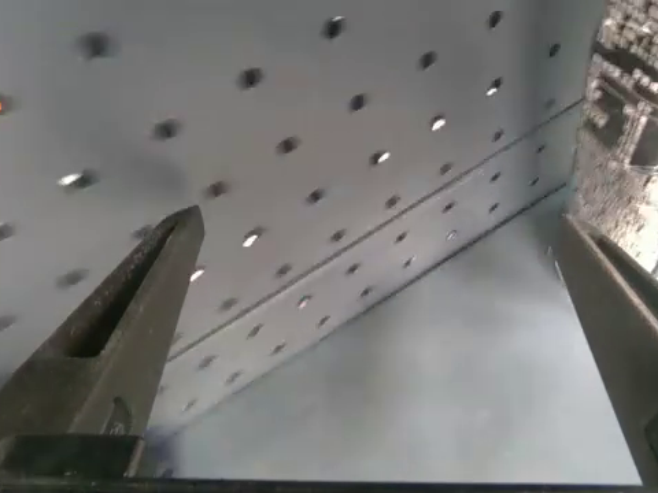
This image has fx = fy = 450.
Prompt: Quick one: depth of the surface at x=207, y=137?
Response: Roughly 11.9 centimeters from the viewpoint.

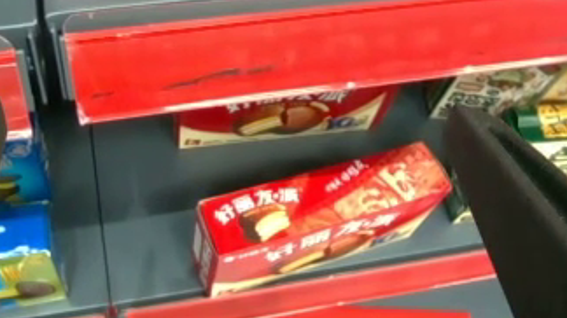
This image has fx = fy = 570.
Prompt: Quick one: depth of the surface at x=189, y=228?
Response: Roughly 57.1 centimeters from the viewpoint.

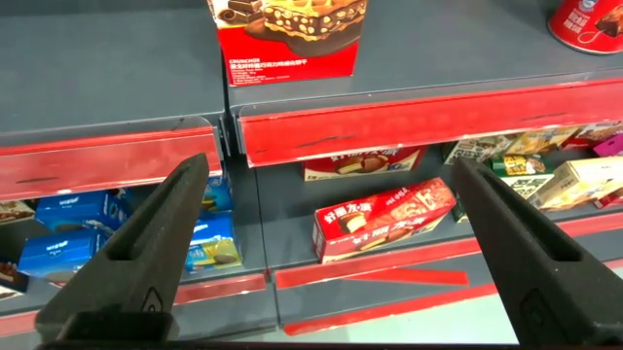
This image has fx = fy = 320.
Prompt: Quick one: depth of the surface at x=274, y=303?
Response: Roughly 84.8 centimeters from the viewpoint.

